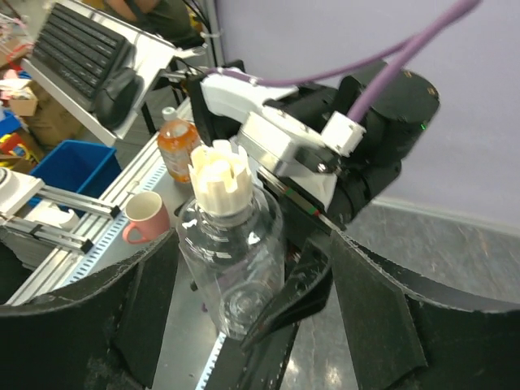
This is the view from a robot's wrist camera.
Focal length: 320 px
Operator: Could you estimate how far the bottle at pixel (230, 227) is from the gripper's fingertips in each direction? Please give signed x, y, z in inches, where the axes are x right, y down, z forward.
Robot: -0.5, -0.2, 0.8
